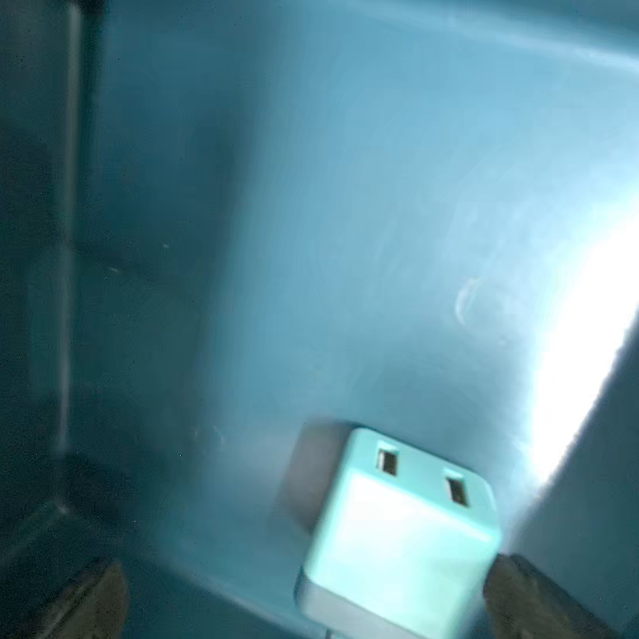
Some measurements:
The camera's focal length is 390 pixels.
> Is the pointing axis of your fingers within 4.7 centimetres of the small teal cube-shaped plug at (400, 538)?
yes
> What's the range from the camera to the small teal cube-shaped plug at (400, 538)? No need to be exact.
9 centimetres
